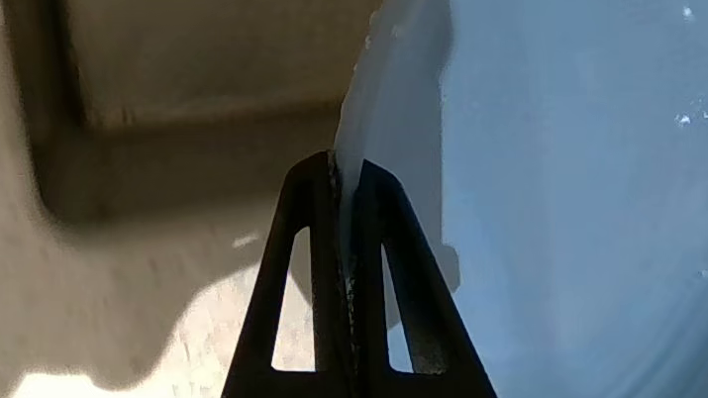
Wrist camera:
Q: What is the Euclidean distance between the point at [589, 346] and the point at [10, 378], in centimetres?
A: 16 centimetres
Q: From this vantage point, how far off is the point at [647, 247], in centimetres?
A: 20 centimetres
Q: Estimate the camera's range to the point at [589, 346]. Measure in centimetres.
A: 19 centimetres
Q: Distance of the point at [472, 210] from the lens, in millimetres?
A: 157 millimetres
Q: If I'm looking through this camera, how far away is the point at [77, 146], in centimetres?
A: 17 centimetres
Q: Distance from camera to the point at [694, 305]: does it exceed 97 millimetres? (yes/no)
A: yes
